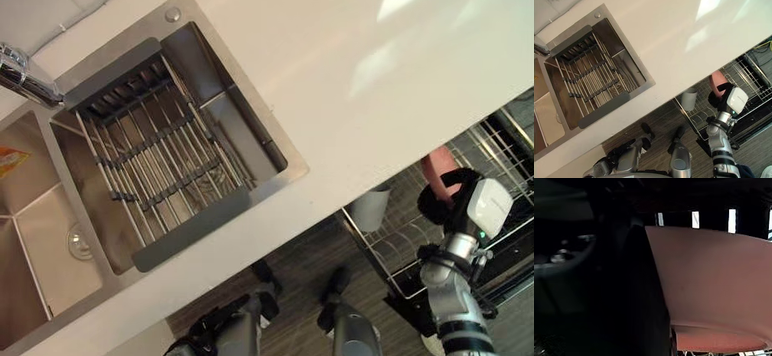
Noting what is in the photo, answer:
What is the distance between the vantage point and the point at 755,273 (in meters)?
0.083

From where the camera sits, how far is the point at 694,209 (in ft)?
0.245

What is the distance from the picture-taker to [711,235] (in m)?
0.080

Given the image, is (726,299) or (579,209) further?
(726,299)

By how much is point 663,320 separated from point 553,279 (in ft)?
0.134

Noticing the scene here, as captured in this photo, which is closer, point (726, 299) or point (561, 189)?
point (561, 189)

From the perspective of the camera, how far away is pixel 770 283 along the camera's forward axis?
3.36 inches

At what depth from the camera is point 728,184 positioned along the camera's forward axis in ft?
0.175

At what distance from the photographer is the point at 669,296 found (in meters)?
0.088

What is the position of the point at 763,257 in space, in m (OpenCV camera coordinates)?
(0.041, -0.004, 0.081)

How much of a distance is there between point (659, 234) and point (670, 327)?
0.037 m

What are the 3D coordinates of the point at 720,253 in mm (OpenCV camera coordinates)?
(24, -5, 81)

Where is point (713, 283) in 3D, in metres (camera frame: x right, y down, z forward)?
(0.023, 0.006, 0.085)

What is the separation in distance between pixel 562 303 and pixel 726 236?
5.5 centimetres

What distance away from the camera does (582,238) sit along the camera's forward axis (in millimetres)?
56

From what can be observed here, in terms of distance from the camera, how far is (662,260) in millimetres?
83

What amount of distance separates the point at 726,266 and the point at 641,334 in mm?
39

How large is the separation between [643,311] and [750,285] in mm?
45

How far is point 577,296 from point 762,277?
66 millimetres

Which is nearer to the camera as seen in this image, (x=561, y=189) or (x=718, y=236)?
(x=561, y=189)

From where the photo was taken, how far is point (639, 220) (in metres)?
0.070
